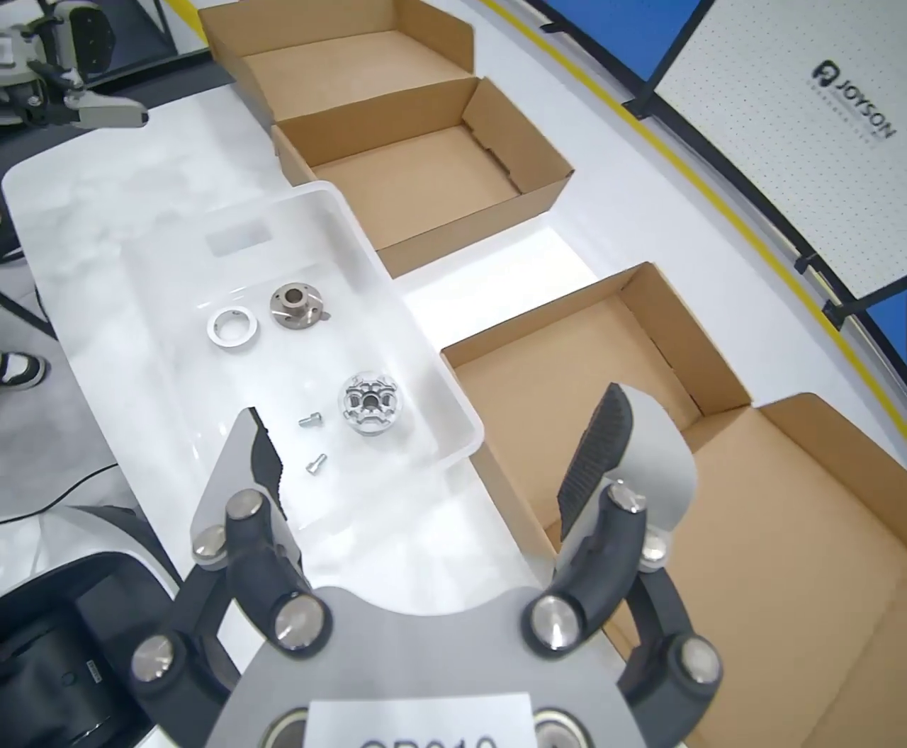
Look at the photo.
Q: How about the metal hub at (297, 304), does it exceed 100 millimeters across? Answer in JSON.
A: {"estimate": false}
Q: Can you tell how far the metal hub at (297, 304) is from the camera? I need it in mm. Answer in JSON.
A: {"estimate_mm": 359}
